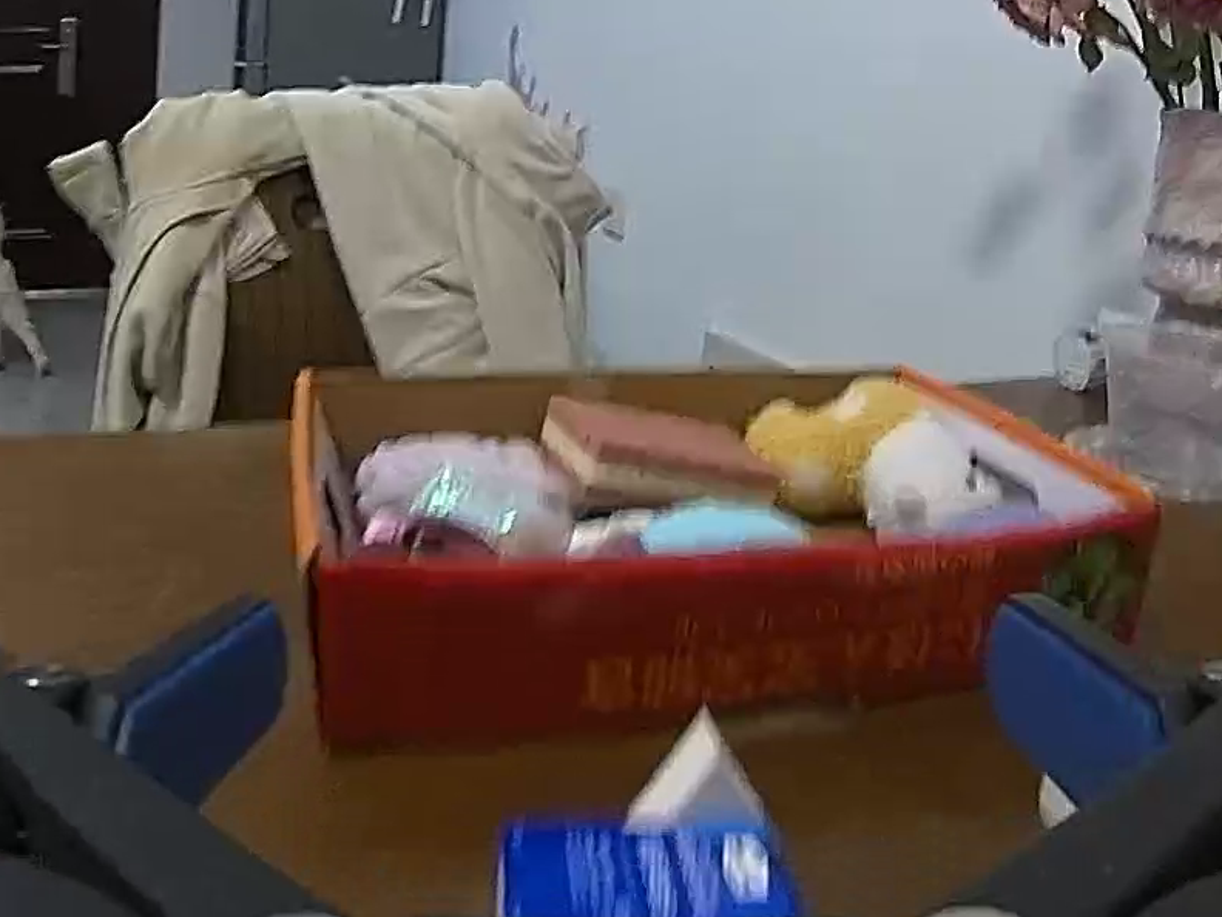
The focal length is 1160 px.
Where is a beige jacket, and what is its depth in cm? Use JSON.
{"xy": [462, 210], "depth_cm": 123.0}
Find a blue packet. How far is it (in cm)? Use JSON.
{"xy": [565, 873], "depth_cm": 26.7}
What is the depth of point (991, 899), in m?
0.064
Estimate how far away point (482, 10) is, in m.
2.795
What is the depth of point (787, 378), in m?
0.619
